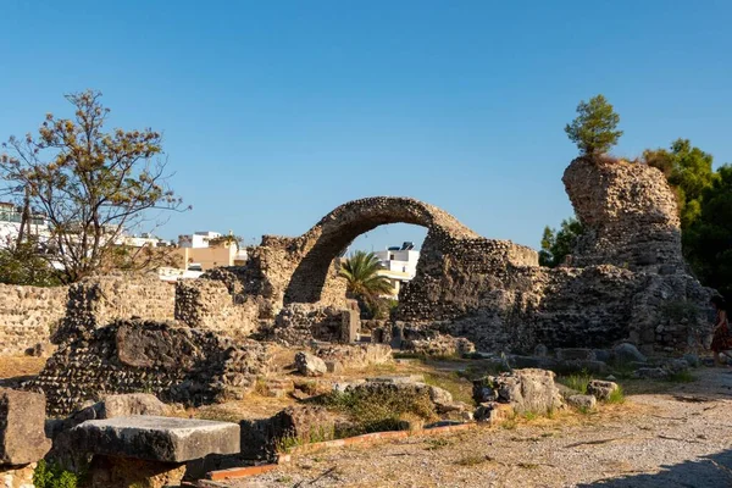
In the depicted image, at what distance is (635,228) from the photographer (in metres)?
23.0

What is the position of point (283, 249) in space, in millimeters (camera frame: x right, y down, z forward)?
(-2818, 188, 26766)

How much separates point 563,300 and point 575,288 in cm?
46

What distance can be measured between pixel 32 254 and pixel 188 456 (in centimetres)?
2116

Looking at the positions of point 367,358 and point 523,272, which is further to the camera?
point 523,272

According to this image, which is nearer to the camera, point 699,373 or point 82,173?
point 699,373

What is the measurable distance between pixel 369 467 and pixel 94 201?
19.2 metres

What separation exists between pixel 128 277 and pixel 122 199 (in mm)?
8289

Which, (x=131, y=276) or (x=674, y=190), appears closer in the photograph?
(x=131, y=276)

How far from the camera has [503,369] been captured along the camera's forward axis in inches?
523

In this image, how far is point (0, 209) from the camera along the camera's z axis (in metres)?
34.4

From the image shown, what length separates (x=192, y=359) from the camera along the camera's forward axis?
1055cm

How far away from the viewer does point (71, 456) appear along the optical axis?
20.6ft

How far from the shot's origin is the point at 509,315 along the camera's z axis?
64.9 ft

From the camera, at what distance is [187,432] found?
5.04 m

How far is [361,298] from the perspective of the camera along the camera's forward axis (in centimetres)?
3869

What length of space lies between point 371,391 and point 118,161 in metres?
16.7

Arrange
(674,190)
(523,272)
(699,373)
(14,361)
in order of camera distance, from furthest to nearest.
(674,190) > (523,272) > (14,361) > (699,373)

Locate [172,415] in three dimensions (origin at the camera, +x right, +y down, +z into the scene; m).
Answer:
(-2.09, 1.85, 8.44)

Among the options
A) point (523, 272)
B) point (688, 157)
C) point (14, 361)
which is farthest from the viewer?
point (688, 157)

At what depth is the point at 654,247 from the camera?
2252 cm

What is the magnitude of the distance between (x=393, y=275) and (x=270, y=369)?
56.5 meters

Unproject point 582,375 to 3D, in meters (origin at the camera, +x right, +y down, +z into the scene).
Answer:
(3.45, 2.09, 12.47)
